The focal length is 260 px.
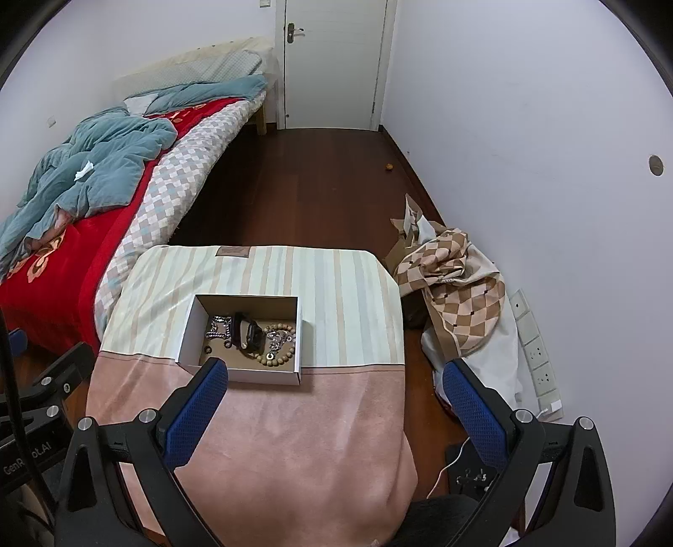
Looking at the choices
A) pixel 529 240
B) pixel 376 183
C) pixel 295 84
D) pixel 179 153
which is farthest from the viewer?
pixel 295 84

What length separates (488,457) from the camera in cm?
6.3

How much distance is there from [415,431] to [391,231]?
0.942m

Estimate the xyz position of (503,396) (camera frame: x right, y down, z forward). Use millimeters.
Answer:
(481, 316, 578)

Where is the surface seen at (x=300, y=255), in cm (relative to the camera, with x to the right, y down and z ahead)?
(-7.1, -6.2, 53.2)

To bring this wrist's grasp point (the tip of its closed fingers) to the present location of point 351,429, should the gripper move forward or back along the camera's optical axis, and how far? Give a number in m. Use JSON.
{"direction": "forward", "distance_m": 0.213}

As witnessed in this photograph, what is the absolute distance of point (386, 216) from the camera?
1.356m

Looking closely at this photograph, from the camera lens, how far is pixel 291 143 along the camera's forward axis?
1.859 metres

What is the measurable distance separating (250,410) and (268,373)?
0.286 ft

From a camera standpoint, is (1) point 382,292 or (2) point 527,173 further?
(2) point 527,173

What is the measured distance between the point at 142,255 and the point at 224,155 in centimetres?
156.6

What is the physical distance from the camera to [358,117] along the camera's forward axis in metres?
2.026

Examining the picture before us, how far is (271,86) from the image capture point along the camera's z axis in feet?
5.107

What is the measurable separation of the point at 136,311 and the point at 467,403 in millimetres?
568

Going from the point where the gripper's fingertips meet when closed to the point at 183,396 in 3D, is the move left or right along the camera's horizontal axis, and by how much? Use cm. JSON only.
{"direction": "left", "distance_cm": 5.7}

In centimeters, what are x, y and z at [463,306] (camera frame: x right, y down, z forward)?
(41.4, 6.6, 76.5)

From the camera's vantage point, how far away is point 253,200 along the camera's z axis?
1363 mm

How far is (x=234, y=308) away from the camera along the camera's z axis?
1.349 ft

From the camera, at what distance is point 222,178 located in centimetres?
150.2

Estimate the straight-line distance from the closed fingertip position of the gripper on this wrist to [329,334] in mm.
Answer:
310

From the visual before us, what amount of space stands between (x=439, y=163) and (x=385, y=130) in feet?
3.687

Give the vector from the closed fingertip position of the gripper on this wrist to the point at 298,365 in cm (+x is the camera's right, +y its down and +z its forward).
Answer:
(-4.9, 6.8, 19.8)

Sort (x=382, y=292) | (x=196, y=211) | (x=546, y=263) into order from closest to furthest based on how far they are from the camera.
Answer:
(x=382, y=292)
(x=546, y=263)
(x=196, y=211)

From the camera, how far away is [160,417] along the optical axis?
6.4 centimetres

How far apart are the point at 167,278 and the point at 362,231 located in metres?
0.971

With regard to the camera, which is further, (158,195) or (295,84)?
(295,84)

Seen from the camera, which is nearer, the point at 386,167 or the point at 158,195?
the point at 158,195
